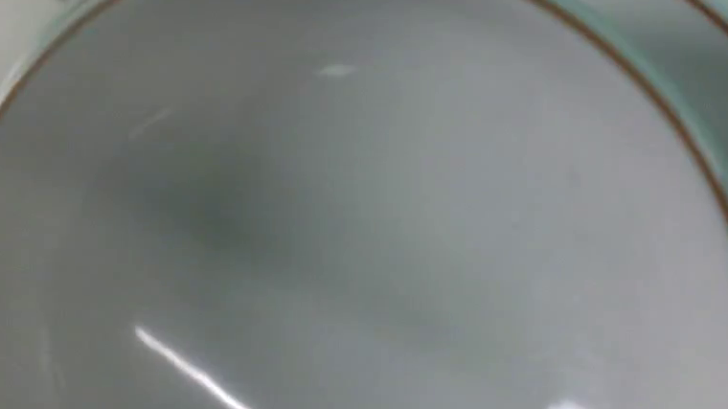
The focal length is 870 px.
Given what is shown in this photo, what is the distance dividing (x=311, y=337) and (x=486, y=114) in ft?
0.184

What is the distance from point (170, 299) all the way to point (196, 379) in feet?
0.058

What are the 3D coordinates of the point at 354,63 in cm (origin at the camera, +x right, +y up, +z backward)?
(-0.2, 2.7, -16.7)

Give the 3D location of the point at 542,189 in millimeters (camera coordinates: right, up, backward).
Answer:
(33, 3, -162)

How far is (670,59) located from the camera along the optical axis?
151 millimetres

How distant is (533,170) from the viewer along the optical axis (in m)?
0.162

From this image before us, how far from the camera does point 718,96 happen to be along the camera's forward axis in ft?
0.489

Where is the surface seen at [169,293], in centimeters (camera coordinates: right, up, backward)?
(-4.0, -1.9, -18.0)

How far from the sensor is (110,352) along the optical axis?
0.178 meters

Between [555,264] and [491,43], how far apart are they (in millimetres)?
42

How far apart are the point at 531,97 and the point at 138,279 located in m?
0.087

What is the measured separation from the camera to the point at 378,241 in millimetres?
170

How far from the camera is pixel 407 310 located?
0.169m

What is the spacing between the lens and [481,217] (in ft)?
0.542

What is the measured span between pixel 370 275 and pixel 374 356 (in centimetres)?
1.6

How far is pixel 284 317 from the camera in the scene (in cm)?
17.5

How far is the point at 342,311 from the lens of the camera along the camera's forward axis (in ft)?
0.565
